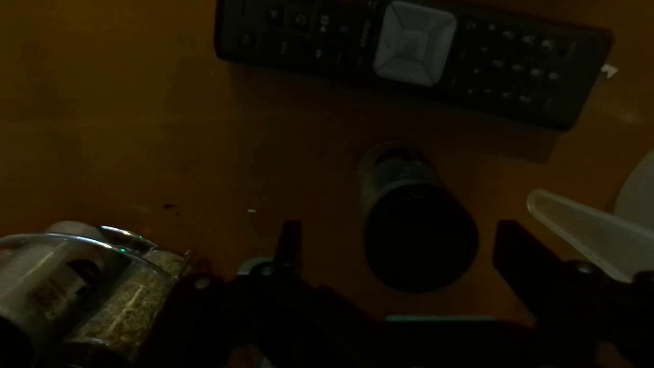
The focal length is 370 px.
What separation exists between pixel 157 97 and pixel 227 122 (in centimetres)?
4.2

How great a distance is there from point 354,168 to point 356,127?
0.085 ft

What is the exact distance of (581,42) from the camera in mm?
177

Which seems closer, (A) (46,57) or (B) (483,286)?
(A) (46,57)

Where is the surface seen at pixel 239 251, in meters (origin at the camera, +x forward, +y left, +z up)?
(0.256, 0.061, -0.044)

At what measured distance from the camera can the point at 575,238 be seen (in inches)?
7.61

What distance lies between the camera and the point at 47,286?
0.18m

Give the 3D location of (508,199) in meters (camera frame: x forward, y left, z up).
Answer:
(0.237, -0.113, -0.008)

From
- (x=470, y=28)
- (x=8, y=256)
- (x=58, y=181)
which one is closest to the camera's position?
(x=470, y=28)

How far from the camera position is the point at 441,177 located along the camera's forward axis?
233mm

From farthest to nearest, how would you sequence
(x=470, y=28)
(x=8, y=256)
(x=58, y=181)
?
1. (x=58, y=181)
2. (x=8, y=256)
3. (x=470, y=28)

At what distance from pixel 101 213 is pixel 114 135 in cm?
5.7

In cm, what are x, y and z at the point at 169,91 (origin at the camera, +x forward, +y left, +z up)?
(21.7, 9.3, 5.5)

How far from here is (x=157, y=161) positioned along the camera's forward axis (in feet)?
0.77

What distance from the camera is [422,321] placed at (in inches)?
3.80

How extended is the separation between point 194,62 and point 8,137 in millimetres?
128

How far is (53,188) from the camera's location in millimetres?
241

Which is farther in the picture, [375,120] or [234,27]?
[375,120]

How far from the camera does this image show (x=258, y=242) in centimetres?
25.3

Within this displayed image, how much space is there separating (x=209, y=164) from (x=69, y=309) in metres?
0.10

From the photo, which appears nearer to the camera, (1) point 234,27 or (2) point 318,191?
(1) point 234,27

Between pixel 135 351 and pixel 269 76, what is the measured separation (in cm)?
15.6

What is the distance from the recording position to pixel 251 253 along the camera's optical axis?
0.842ft
